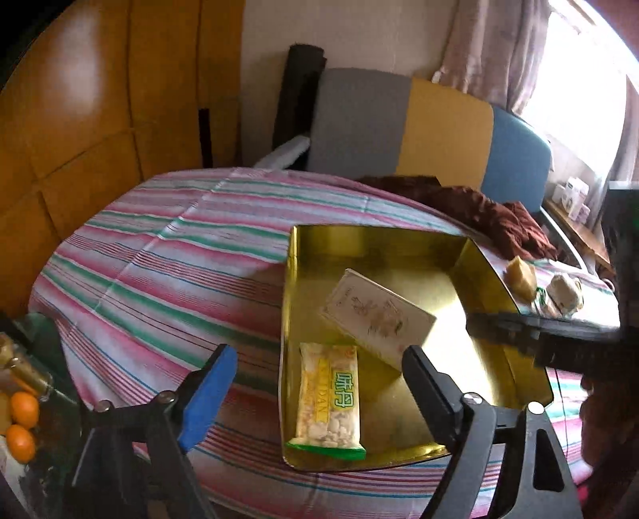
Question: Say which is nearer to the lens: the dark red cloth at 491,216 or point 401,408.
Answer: Point 401,408.

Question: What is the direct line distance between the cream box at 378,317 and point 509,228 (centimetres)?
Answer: 42.0 centimetres.

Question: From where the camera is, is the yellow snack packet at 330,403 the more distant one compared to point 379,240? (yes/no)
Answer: No.

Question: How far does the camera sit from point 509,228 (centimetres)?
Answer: 39.1 centimetres.

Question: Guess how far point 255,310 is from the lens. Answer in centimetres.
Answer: 27.7 centimetres.

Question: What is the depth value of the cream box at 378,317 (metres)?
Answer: 0.206 metres.

